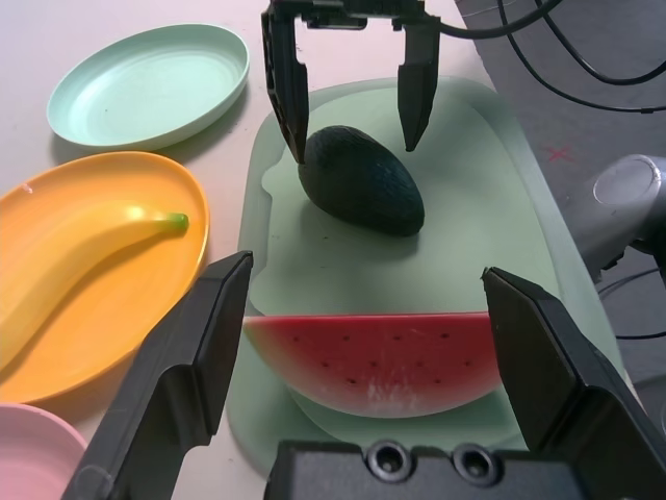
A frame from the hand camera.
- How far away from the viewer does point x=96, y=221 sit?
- Approximately 11.6 inches.
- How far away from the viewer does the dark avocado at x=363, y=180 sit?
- Approximately 10.0 inches.
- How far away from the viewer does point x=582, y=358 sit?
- Approximately 3.2 inches.
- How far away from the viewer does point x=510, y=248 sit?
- Approximately 10.2 inches.
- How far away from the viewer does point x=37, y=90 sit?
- Approximately 16.9 inches.
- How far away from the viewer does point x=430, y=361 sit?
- Approximately 6.0 inches.
